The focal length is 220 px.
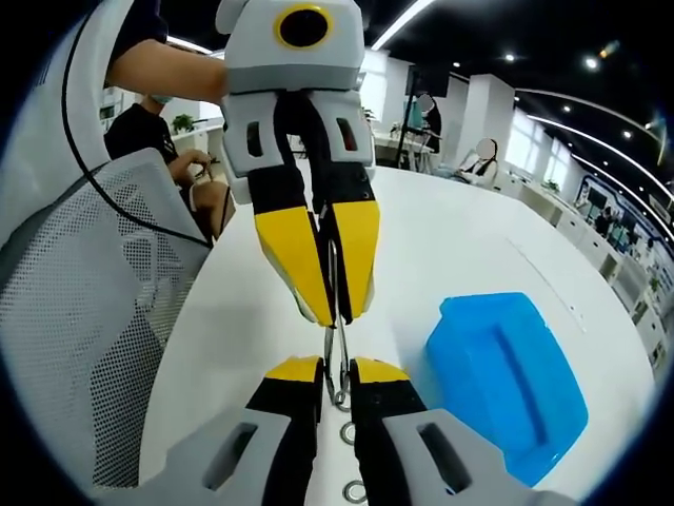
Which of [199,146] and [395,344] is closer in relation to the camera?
[395,344]

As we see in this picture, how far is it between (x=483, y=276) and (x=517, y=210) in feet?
2.222

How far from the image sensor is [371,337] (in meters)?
0.187

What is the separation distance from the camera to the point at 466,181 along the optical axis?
2.017m

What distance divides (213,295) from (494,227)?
587mm

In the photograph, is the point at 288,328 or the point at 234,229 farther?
the point at 234,229

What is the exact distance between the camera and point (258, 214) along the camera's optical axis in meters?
0.080

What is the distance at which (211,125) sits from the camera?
3.182m

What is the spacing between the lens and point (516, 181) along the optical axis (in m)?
2.258

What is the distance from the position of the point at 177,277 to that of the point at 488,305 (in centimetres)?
33.7

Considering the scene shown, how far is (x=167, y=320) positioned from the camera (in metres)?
0.190

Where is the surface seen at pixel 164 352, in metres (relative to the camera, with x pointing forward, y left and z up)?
(0.137, 0.150, -0.081)

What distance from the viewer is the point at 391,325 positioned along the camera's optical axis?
201 mm

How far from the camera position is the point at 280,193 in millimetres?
84

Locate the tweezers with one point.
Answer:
(333, 343)

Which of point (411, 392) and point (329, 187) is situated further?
point (329, 187)

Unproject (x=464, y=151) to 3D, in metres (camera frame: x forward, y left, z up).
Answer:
(3.479, -2.459, 2.087)

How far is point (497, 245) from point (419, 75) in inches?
73.88
